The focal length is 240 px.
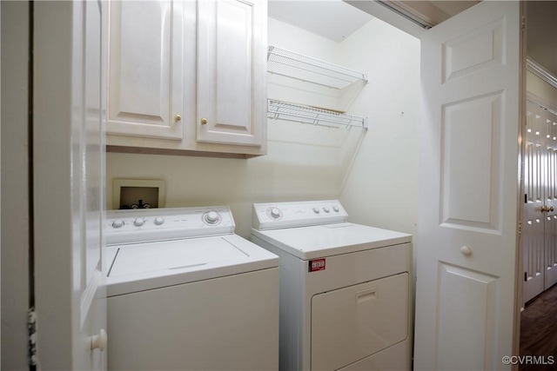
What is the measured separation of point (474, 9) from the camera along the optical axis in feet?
3.92

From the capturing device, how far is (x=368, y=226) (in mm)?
2053

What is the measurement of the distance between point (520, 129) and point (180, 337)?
1.70 m

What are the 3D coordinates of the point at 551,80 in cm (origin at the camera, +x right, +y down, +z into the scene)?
(182, -70, 157)

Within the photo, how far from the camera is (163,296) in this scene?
88cm

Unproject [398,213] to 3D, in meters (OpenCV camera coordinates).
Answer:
(0.94, 0.22, 1.85)

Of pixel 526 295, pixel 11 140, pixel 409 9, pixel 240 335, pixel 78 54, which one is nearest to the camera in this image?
pixel 11 140

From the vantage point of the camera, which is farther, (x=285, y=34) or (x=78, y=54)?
(x=285, y=34)

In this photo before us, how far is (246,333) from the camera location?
3.37ft

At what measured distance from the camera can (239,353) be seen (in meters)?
1.01

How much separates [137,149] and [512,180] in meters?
1.98

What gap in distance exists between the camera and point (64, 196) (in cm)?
34

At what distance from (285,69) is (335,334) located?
2.02 metres

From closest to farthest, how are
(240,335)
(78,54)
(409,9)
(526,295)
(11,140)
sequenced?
1. (11,140)
2. (78,54)
3. (240,335)
4. (409,9)
5. (526,295)

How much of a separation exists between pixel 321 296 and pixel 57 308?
44.3 inches

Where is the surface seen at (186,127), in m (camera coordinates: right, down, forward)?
(-0.52, -0.33, 1.33)

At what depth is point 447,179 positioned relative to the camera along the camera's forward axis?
1321 mm

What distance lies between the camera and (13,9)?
0.30 metres

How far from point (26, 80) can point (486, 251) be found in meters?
1.67

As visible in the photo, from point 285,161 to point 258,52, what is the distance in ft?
2.96

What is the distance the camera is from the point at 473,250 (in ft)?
3.97

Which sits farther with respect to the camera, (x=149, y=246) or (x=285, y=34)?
(x=285, y=34)

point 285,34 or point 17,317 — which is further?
point 285,34
